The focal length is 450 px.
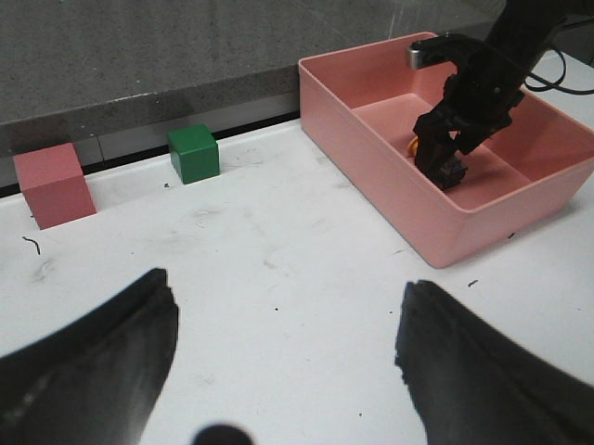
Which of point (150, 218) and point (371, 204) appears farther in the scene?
point (371, 204)

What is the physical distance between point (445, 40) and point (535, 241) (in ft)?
0.829

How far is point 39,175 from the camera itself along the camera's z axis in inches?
18.52

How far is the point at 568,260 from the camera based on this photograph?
51.5cm

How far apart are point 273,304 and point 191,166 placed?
8.03 inches

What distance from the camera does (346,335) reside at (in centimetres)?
42.9

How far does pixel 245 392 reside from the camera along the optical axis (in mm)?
383

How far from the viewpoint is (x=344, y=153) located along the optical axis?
56.7cm

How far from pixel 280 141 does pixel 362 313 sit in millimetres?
286

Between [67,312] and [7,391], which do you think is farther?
[67,312]

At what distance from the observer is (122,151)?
1.871 feet

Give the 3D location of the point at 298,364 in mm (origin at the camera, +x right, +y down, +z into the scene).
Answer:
(1, 144, 404)

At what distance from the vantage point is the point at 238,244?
501mm

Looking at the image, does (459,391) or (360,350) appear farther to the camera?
(360,350)

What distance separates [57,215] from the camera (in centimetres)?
49.4

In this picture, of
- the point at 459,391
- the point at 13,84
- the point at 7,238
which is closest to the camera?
the point at 459,391

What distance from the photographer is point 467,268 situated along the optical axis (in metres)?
0.497

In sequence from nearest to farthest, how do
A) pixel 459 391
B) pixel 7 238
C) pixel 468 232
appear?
pixel 459 391
pixel 468 232
pixel 7 238

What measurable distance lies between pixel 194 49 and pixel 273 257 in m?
0.314

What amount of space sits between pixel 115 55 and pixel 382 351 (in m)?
0.485

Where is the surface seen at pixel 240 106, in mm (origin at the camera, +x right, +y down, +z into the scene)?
(-77, -129, 615)

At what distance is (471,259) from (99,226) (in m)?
0.412

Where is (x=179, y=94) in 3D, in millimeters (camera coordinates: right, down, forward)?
(-143, -130, 551)
